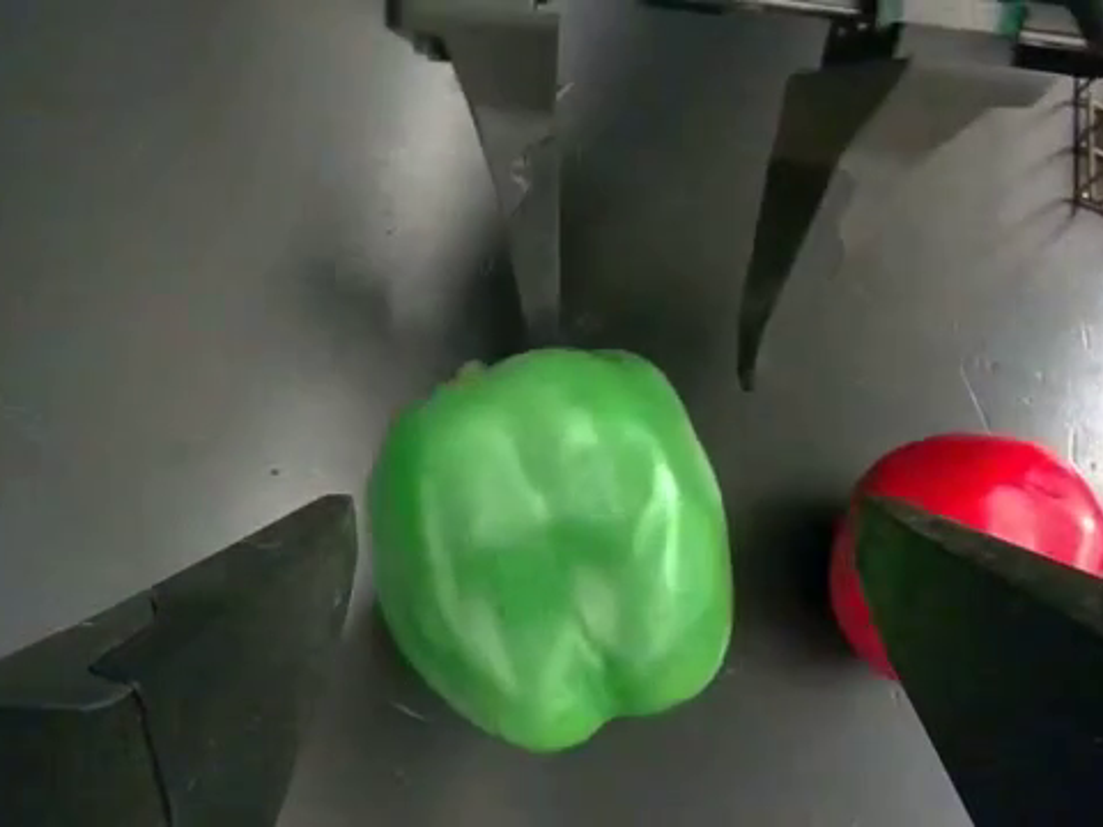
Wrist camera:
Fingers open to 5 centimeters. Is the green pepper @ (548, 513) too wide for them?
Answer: Yep.
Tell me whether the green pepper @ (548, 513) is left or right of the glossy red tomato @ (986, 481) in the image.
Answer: left
